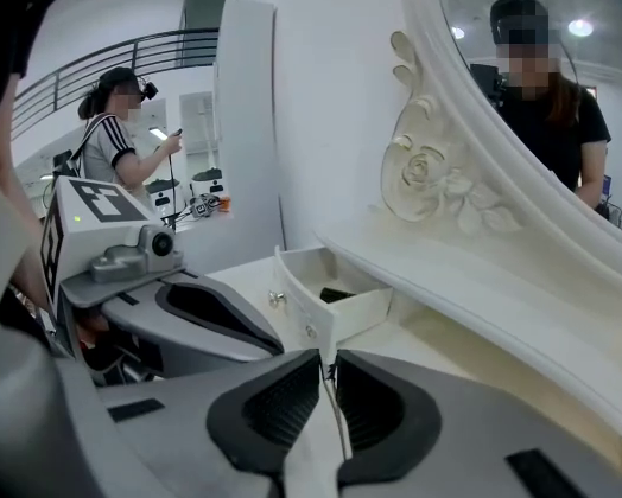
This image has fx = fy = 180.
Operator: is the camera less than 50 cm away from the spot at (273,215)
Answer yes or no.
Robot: No
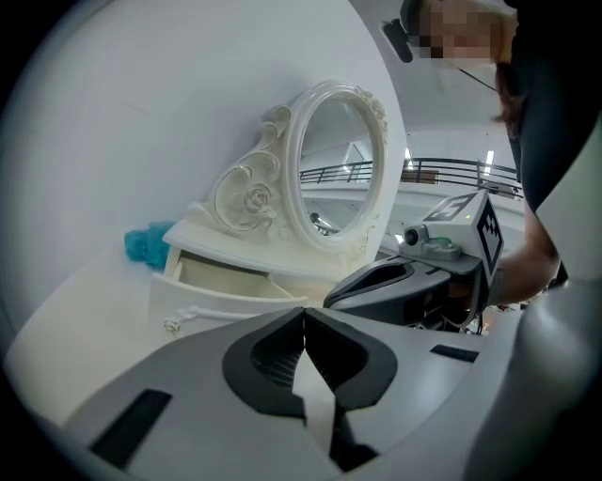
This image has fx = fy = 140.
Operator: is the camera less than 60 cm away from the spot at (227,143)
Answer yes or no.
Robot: Yes
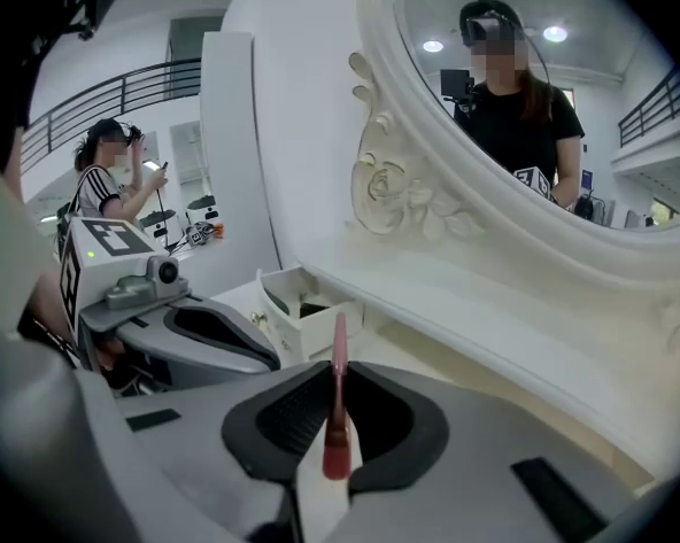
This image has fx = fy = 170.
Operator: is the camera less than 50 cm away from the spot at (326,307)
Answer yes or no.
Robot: Yes
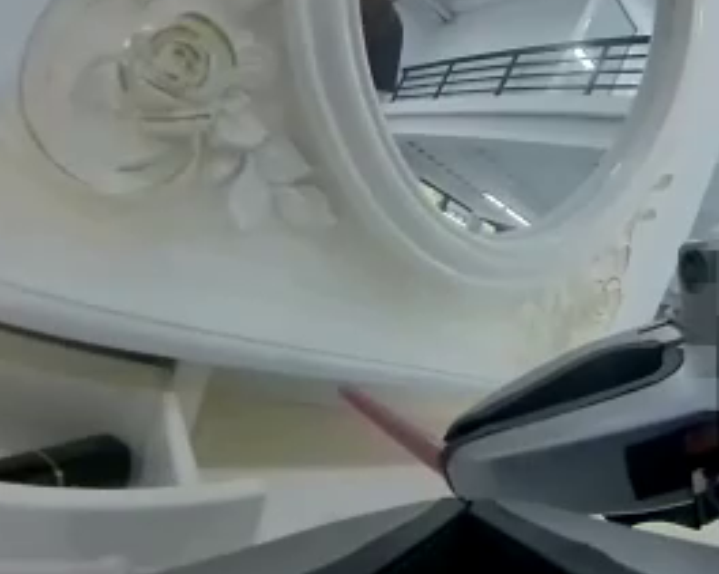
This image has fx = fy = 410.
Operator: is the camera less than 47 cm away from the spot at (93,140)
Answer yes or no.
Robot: Yes
